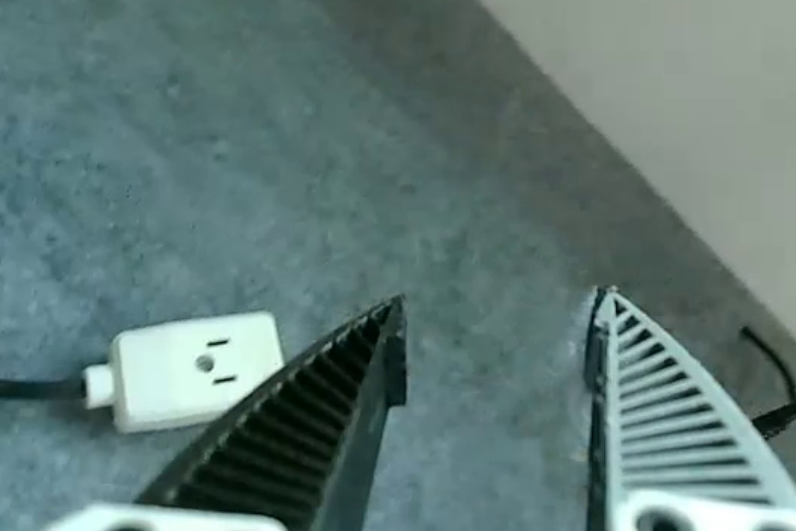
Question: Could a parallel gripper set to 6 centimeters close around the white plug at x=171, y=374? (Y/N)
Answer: Y.

